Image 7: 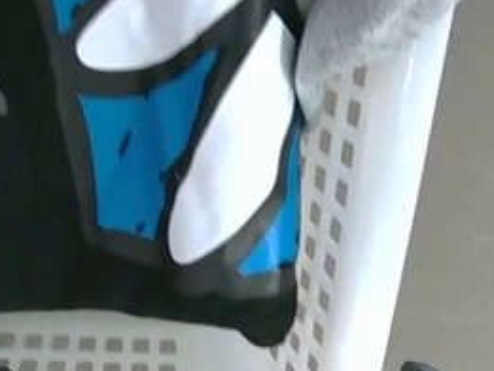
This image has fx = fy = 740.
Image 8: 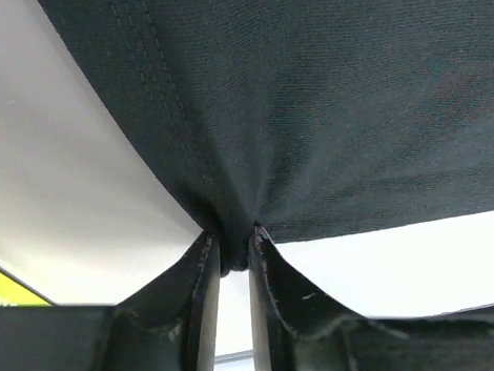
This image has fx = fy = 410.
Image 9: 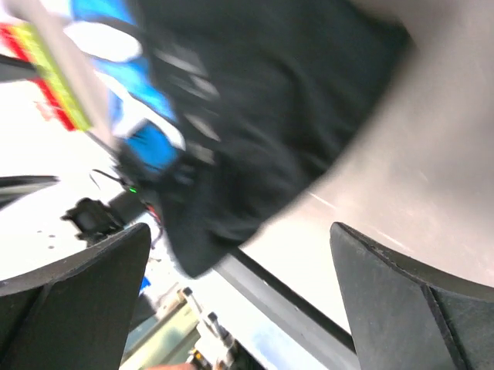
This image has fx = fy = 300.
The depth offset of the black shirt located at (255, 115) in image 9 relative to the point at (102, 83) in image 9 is -22.4 cm.
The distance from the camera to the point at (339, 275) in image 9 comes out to 13.6 cm.
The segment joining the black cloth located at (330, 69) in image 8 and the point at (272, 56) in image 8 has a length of 1.5 cm.
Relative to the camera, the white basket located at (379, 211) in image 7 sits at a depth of 18.4 cm.
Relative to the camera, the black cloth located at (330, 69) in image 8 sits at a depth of 10.0 cm.
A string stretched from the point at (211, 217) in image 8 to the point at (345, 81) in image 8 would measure 6.0 cm.
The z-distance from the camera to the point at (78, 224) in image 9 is 51.7 cm.
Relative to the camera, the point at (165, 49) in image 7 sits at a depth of 19.8 cm.
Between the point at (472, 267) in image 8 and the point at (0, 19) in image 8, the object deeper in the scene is the point at (472, 267) in image 8.
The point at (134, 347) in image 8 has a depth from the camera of 4.1 cm.
